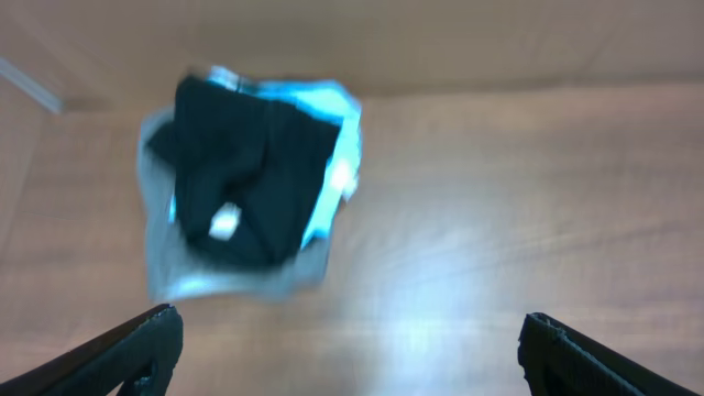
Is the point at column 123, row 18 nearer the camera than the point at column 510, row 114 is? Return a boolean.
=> True
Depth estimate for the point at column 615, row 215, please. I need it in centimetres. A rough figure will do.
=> 54 centimetres.
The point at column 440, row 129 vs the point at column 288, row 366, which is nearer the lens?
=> The point at column 288, row 366.
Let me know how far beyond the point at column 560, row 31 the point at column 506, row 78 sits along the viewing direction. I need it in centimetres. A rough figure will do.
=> 9 centimetres.
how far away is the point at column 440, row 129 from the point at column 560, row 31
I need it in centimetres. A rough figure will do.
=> 22 centimetres.
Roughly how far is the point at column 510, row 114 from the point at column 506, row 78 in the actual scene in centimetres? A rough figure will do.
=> 6 centimetres.
